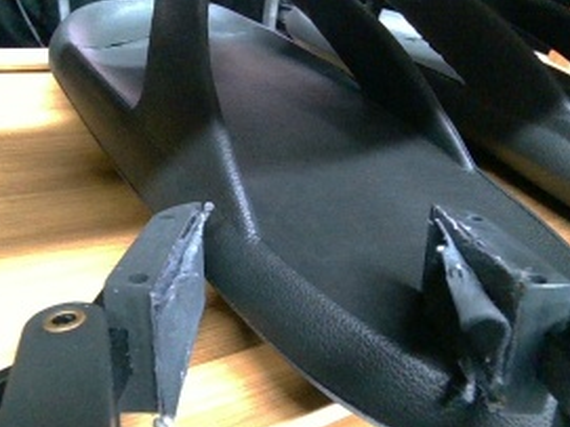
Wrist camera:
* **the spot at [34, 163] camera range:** 16.4 cm
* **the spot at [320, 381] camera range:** 8.0 cm
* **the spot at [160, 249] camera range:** 7.7 cm
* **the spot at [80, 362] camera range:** 5.6 cm
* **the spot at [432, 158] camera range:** 16.4 cm
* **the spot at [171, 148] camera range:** 11.2 cm
